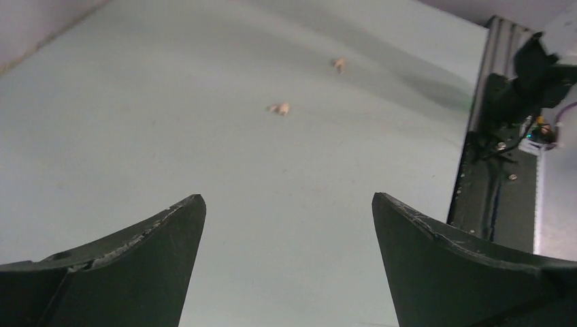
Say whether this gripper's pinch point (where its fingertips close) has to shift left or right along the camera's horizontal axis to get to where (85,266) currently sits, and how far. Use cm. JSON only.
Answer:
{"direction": "left", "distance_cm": 4.5}

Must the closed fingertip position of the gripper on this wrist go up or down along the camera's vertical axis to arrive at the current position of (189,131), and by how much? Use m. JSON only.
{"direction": "up", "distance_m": 0.067}

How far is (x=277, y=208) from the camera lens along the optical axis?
402 mm

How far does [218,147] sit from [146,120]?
0.120 meters

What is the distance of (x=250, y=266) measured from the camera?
362mm

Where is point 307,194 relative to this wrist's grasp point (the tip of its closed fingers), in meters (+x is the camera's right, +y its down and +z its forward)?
(0.025, 0.024, 0.268)

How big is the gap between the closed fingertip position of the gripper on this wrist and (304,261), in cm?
24.8

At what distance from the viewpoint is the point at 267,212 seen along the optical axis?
0.398m

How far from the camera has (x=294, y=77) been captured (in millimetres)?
521

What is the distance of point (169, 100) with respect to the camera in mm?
466

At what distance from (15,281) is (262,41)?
1.858ft

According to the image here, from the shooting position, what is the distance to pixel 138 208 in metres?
0.379

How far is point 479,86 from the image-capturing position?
56.7 centimetres

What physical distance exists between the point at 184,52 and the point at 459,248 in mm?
547

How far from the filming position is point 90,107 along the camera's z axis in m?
0.443

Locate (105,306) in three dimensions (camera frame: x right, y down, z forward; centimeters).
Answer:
(-4.6, 3.5, 7.2)

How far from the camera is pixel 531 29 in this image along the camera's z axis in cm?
67.3

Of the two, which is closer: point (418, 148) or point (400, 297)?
point (400, 297)

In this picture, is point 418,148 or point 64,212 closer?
point 64,212

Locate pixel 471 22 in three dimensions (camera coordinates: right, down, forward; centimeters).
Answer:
(44.6, -34.8, 71.6)

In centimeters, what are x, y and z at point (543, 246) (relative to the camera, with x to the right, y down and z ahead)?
(36.6, 12.0, 41.9)

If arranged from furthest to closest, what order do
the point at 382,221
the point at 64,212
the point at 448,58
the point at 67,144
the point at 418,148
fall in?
the point at 448,58 > the point at 418,148 > the point at 67,144 > the point at 64,212 > the point at 382,221

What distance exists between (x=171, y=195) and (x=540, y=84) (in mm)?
545

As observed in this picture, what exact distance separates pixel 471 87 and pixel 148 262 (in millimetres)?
639

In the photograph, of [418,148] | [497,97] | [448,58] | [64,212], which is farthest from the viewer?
[448,58]

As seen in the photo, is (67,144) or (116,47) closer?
(67,144)

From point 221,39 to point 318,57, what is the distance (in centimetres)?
18.6
